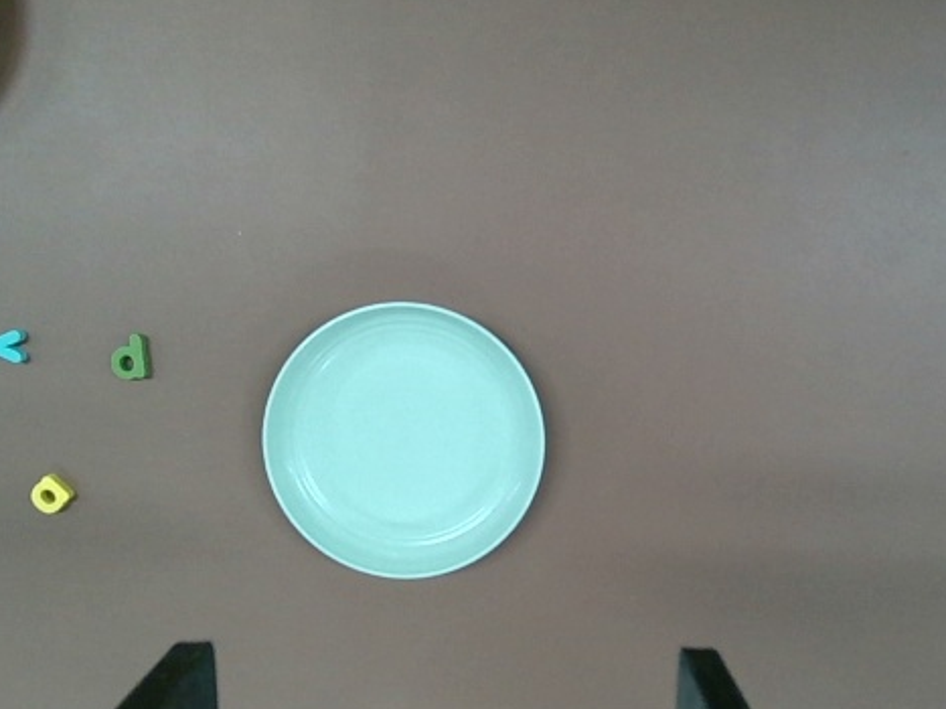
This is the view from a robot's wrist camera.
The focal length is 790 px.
Q1. Sideways distance, fingertips to the green plate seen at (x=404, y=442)? (in centimetres) Round it. Use signs: + is left.
A1. 6

